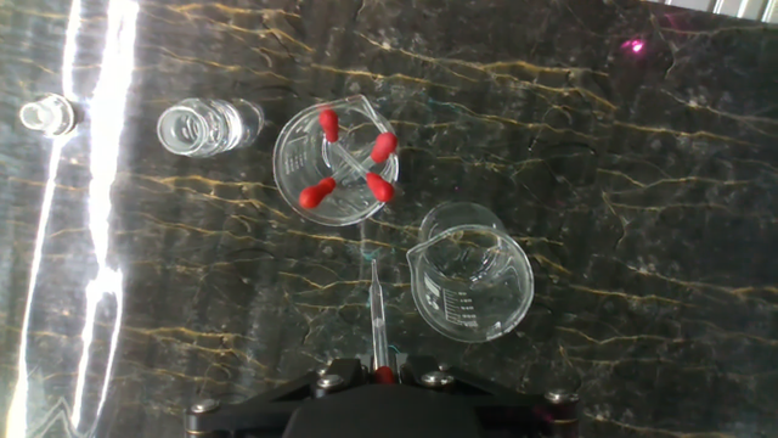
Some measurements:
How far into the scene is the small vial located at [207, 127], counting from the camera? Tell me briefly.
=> Roughly 16.1 inches.
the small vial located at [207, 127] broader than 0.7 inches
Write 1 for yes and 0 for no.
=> 1
